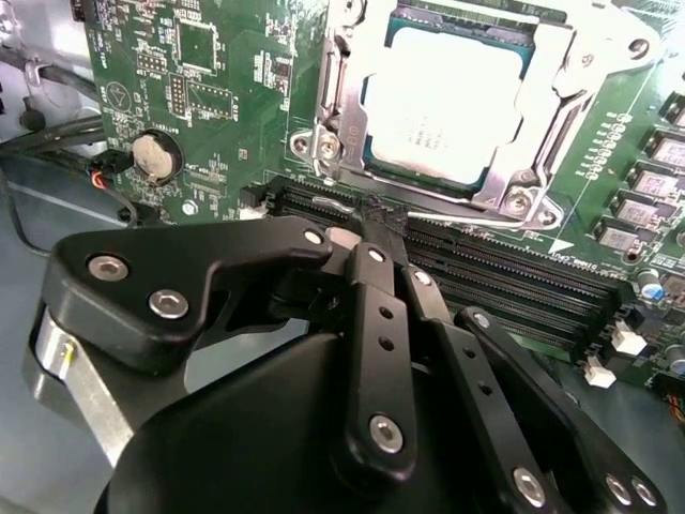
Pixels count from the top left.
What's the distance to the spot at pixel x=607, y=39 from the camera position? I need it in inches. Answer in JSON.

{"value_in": 4.5}

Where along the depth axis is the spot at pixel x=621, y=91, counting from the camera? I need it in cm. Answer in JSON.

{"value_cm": 12.2}

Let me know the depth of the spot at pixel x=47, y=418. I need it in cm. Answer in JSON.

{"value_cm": 13.2}

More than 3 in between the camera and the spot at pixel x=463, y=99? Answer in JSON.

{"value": true}

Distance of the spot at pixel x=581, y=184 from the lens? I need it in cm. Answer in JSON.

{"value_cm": 13.9}

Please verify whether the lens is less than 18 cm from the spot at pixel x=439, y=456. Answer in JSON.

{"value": true}

